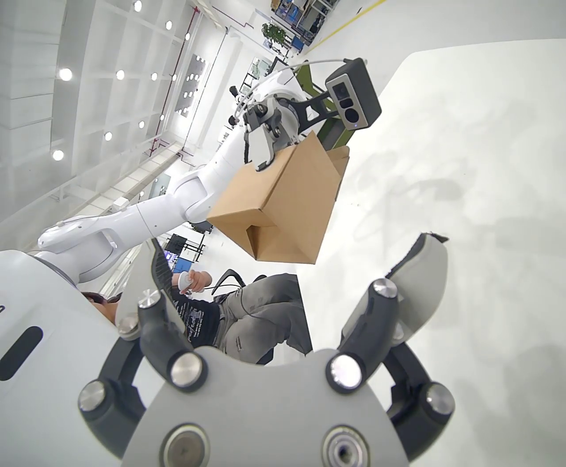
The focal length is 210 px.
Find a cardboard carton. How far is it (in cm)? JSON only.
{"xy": [276, 211], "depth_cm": 16.9}
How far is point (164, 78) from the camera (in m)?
5.26
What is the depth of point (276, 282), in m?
0.97
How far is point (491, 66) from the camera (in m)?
0.28
